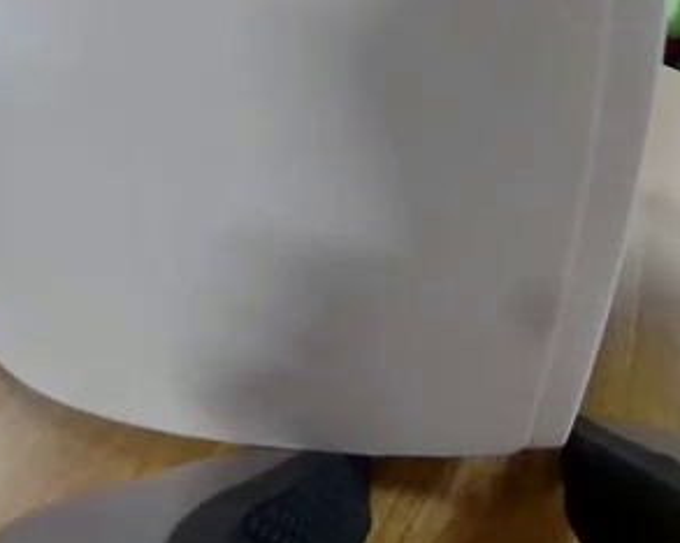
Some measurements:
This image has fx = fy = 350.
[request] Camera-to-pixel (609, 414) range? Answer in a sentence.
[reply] From the viewpoint of this photo, pixel (609, 414) is 9.3 cm away.
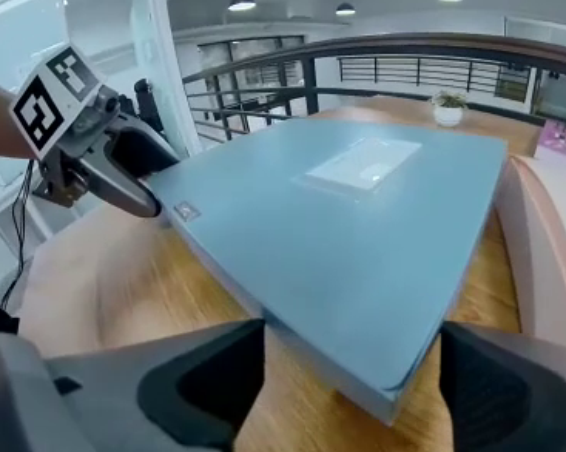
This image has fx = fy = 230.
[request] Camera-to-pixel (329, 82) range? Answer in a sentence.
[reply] From the viewpoint of this photo, pixel (329, 82) is 709.4 cm away.
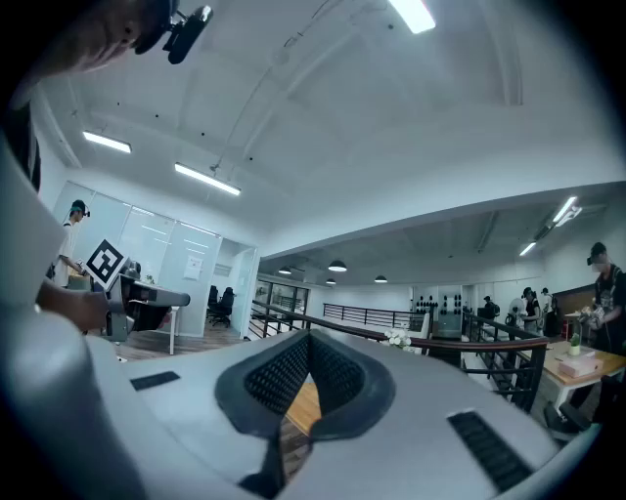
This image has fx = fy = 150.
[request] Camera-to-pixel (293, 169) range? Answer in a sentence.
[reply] From the viewpoint of this photo, pixel (293, 169) is 275.5 cm away.
